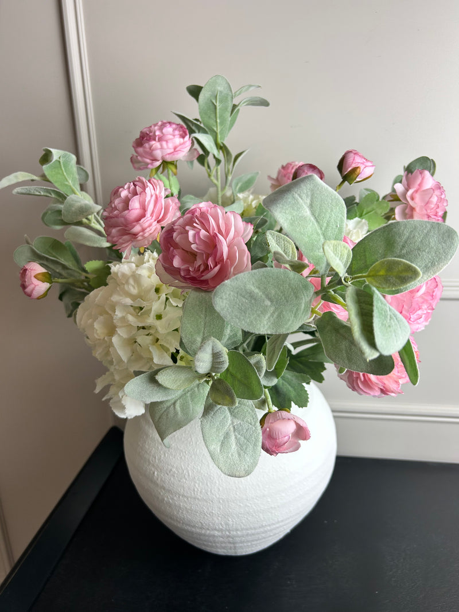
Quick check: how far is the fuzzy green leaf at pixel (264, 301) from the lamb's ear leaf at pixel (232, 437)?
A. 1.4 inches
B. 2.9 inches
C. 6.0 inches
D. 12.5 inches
C
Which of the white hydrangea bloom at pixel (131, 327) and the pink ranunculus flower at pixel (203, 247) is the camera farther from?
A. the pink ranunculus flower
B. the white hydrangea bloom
B
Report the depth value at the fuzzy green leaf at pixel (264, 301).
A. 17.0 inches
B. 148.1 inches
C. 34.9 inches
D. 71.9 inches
A
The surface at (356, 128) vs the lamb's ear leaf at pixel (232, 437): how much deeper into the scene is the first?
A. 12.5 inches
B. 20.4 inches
A
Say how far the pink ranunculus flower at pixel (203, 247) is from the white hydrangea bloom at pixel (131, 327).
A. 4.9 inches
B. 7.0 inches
B
